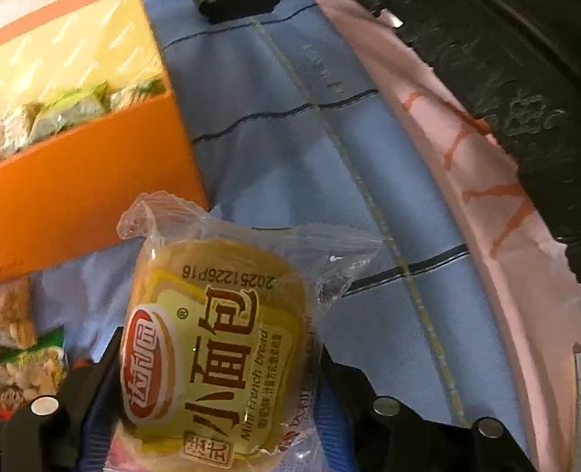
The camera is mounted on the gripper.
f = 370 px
Let me know whether the orange box near [23, 216] is farther from the camera than 9 cm. Write 1 for yes and 0 for no.
1
depth check: the bread packet near [217, 359] beyond the surface at [6, 296]? Write 1 for yes and 0 for no.
0
Now find how far the surface at [348, 51] is from the orange box near [23, 216]. Answer in cm.
roughly 33.6 cm
i need the depth for the surface at [348, 51]
Answer in cm.
roughly 35.3 cm
